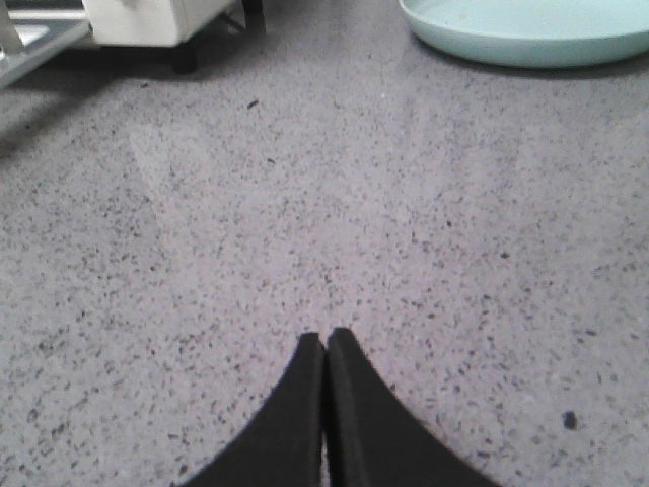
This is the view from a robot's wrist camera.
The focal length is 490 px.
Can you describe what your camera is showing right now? I see a speckled, light grey-pink countertop that fills most of the view. A pale mint-green round dish is at the top right, and part of a white and metallic object is at the top left. The dark tips of my gripper are at the bottom centre.
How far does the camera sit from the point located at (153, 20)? 0.323 meters
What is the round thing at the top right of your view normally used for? It looks like a plate or shallow dish, which is normally used for holding or serving food.
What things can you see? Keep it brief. A speckled countertop, a pale green dish, part of a white and metallic object, and my dark gripper tips.
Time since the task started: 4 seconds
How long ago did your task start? My task started 4 seconds ago.
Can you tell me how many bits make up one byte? Eight bits.
